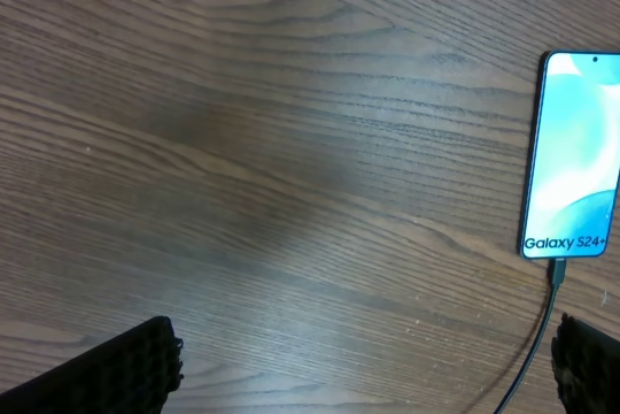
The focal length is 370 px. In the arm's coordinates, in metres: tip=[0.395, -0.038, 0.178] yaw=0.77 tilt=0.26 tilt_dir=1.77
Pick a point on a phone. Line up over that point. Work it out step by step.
Phone: pixel (581, 155)
Going straight down, the gripper lands at: (319, 194)
Offset right in the image ≈ 0.199 m
Offset up in the image ≈ 0.029 m
Image right, in the arm's axes = (cos(yaw), sin(yaw)) = (cos(0.77), sin(0.77)) = (0.718, 0.696)
Image up, in the arm's axes = (-sin(yaw), cos(yaw)) = (-0.696, 0.718)
Move = offset right × image right + offset up × image up = 0.199 × (0.718, 0.696) + 0.029 × (-0.696, 0.718) = (0.123, 0.159) m
Target = tip + move = (0.395, -0.038) + (0.123, 0.159) = (0.518, 0.121) m
Distance to move = √(0.123² + 0.159²) = 0.201 m
Lined up to begin with (within 0.02 m)? 0.201 ≥ 0.02, so no
